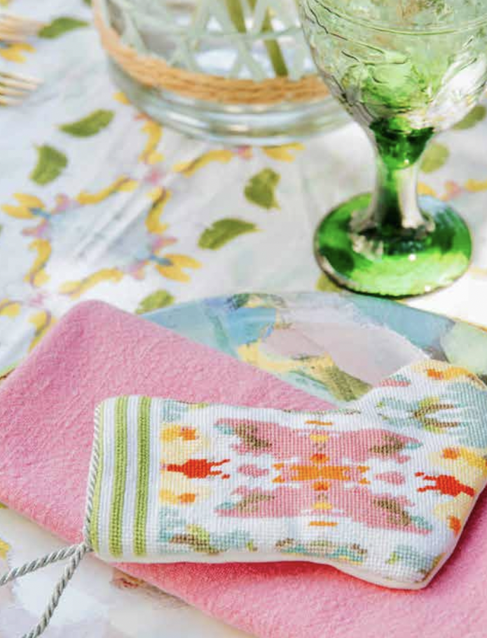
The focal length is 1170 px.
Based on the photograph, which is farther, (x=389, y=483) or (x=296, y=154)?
(x=296, y=154)

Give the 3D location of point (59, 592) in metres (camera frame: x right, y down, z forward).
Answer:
(-0.08, 0.12, 0.49)

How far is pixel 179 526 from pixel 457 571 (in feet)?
0.37

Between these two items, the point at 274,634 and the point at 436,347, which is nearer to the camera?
the point at 274,634

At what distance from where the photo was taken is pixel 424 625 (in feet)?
1.46

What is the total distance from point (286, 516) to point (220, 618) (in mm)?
52

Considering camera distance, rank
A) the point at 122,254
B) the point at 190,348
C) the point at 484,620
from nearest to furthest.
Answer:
the point at 484,620
the point at 190,348
the point at 122,254

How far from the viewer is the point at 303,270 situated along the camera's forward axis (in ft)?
2.42

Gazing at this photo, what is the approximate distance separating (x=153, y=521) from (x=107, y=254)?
31 cm

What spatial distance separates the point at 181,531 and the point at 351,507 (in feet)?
0.23

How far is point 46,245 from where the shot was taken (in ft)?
2.52

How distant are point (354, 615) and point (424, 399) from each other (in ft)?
0.36

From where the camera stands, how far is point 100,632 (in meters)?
0.50

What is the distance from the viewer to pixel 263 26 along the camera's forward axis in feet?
2.55

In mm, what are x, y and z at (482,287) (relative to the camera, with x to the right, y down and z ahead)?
(148, -20, 721)

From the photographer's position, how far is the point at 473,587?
0.45m

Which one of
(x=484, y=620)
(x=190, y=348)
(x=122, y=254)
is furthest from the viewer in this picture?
(x=122, y=254)

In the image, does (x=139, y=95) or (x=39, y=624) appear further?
(x=139, y=95)

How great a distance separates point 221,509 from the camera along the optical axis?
481 millimetres

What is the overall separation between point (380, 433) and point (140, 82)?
0.43 m

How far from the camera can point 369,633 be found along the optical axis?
0.45 metres

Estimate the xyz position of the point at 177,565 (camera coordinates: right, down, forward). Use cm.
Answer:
(-3, 10, 49)

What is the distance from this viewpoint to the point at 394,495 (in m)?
0.48
